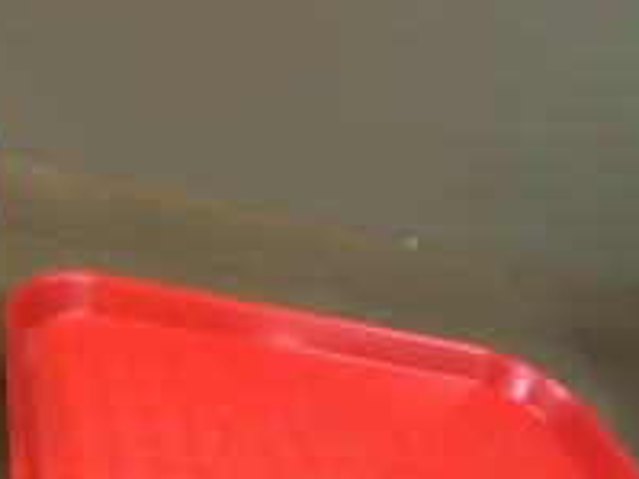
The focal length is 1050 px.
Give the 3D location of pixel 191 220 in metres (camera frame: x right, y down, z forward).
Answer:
(-0.077, -0.011, 0.614)

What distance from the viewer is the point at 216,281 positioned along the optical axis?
1.833 feet

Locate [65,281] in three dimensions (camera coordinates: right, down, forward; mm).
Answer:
(-117, 19, 467)

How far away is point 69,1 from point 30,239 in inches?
5.60

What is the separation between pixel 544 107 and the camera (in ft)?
2.289

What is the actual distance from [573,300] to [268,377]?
30.0cm

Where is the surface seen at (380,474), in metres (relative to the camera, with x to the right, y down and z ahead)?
(0.024, 0.100, 0.451)

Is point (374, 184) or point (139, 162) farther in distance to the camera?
point (374, 184)

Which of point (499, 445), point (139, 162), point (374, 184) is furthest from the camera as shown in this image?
point (374, 184)

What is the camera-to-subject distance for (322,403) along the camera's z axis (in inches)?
19.08

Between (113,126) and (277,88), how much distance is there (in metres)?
0.101

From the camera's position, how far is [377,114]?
26.18 inches

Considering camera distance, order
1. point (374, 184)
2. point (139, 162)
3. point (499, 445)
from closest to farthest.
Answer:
1. point (499, 445)
2. point (139, 162)
3. point (374, 184)

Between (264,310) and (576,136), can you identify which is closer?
(264,310)

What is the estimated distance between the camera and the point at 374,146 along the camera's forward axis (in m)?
0.674

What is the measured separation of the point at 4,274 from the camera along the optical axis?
1.574 feet

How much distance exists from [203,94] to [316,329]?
6.99 inches

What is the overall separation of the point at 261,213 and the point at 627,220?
0.264m

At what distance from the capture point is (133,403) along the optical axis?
16.80 inches

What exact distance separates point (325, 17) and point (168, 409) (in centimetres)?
28.5

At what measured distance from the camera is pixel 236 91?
629 millimetres

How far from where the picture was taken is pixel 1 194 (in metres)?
0.554
